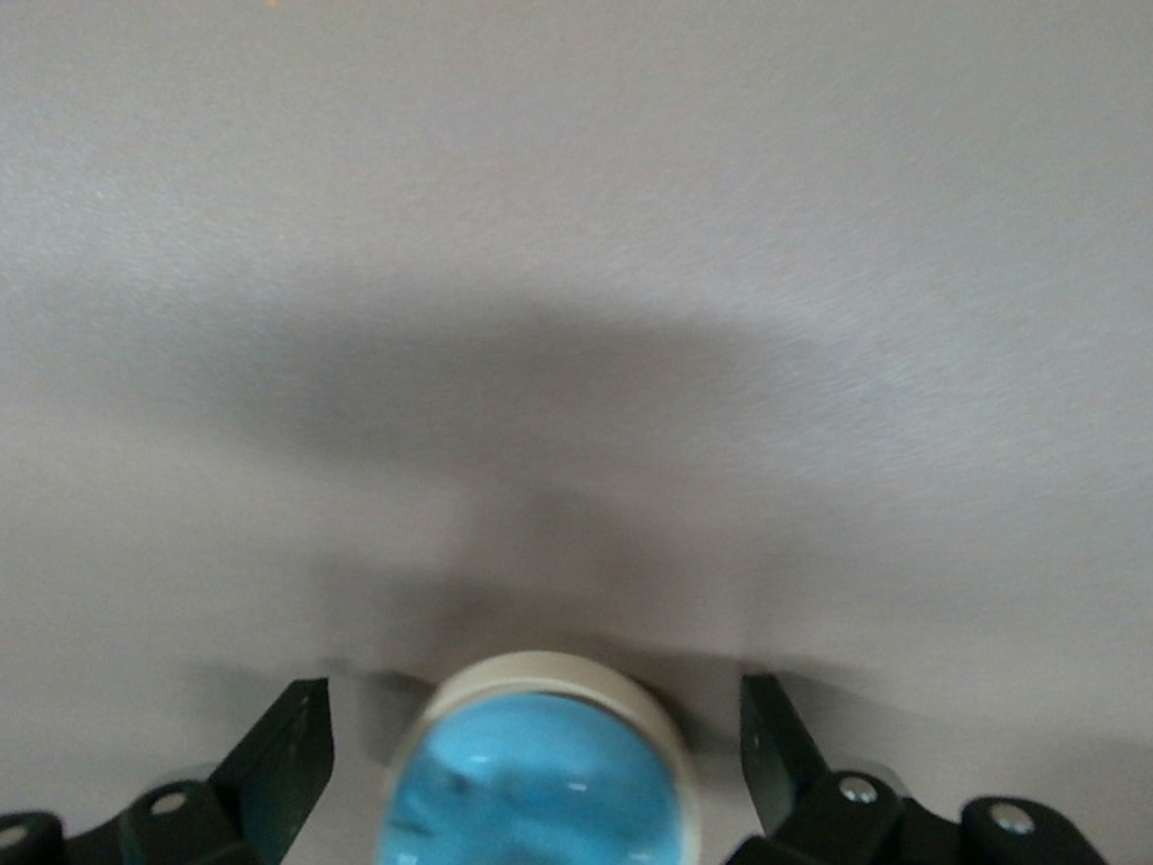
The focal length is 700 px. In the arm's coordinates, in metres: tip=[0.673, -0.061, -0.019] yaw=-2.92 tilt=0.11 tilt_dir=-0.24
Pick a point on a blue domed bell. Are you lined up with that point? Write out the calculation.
Blue domed bell: at (541, 790)
Spot straight below the gripper: (534, 689)
Error right in the picture ≈ 0.008 m
Error up in the picture ≈ 0.000 m
Picture right, in the arm's axes = (cos(yaw), sin(yaw)) = (cos(-2.92), sin(-2.92)) = (-0.976, -0.220)
Picture up, in the arm's axes = (-sin(yaw), cos(yaw)) = (0.220, -0.976)
Move = error right · picture right + error up · picture up = 0.008 · (-0.976, -0.220) + 0.000 · (0.220, -0.976) = (-0.008, -0.002) m
Goal = tip + move = (0.673, -0.061) + (-0.008, -0.002) = (0.665, -0.063) m
Distance to move = √((-0.008)² + (-0.002)²) = 0.008 m
Lined up (within 0.02 m)? 0.008 < 0.02, so yes
